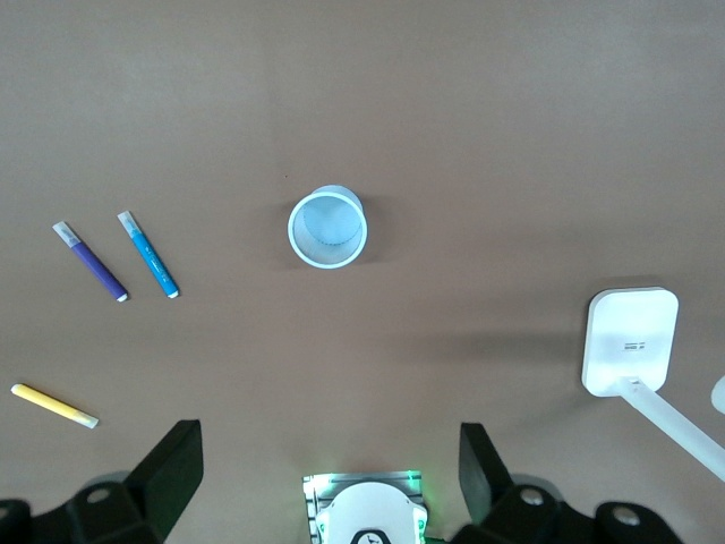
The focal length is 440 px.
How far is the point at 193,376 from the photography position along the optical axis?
67.1cm

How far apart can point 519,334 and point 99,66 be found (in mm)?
666

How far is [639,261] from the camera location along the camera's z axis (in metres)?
0.611

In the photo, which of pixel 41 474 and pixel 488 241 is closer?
pixel 488 241

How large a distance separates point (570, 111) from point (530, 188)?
105mm

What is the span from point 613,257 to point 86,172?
727mm

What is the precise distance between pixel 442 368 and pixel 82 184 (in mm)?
568

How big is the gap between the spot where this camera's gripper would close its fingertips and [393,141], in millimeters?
464

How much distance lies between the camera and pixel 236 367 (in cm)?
66.6

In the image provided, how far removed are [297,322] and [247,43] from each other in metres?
0.371

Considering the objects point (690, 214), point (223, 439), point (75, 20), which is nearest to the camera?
point (75, 20)

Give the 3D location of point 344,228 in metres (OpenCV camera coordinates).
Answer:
(-0.027, -0.061, 0.594)

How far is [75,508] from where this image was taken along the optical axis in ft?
0.334

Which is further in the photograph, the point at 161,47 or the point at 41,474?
the point at 41,474

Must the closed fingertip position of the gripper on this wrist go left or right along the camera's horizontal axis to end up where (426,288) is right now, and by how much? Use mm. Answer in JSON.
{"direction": "right", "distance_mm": 98}

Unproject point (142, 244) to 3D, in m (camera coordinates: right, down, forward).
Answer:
(-0.307, -0.041, 0.600)

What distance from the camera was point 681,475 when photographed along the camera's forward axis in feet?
2.370

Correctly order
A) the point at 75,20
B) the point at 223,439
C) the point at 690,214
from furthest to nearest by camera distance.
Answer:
the point at 223,439 > the point at 690,214 > the point at 75,20

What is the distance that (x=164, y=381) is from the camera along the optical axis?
0.674 m

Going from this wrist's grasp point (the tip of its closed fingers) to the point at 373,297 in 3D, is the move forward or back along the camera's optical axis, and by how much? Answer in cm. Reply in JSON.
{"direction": "forward", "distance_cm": 46.5}

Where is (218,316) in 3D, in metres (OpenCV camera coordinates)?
(-0.215, 0.063, 0.640)

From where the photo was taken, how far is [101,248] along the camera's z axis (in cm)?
61.0

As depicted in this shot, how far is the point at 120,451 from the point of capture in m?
0.715

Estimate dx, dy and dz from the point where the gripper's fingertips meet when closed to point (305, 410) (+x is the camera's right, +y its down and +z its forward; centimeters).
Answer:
(-8.3, 15.6, 52.5)

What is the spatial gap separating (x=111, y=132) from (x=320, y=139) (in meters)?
0.270

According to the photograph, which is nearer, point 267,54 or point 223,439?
point 267,54

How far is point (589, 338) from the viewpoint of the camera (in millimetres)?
634
